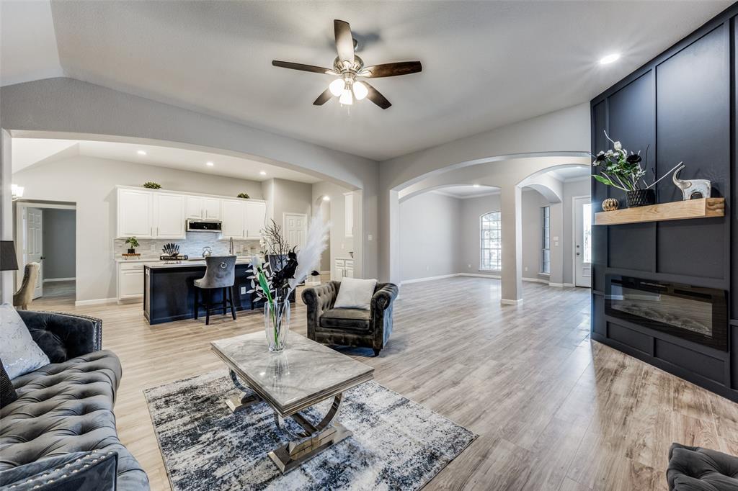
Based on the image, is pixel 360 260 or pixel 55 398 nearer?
pixel 55 398

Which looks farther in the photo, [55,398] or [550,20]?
[550,20]

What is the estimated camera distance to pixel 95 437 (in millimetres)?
1233

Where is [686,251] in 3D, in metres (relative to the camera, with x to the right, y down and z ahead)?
(2.88, 0.06, 2.71)

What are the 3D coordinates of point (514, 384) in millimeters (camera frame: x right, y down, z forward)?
(1297, 1239, 2662)

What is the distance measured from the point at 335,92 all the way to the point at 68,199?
21.8 feet

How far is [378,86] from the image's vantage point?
10.7ft

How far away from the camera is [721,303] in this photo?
2418mm

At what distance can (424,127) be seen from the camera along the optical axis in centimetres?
450

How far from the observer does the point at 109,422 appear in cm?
139

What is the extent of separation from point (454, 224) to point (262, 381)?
998cm

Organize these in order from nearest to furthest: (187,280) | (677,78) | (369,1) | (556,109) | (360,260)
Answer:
(369,1) → (677,78) → (556,109) → (187,280) → (360,260)

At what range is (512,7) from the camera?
222 cm

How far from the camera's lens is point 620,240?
11.2 feet

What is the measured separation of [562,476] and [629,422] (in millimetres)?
922

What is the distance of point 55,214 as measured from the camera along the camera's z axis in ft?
31.2

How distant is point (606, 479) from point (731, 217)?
231 centimetres

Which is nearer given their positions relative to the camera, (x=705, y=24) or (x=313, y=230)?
(x=313, y=230)

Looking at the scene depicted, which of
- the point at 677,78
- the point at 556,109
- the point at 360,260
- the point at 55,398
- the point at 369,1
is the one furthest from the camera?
the point at 360,260

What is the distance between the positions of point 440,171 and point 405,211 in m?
3.66

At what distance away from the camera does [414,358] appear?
10.7 feet

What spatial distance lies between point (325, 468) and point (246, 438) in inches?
23.6

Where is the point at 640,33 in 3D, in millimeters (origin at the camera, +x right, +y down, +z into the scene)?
(2335, -1826, 2578)
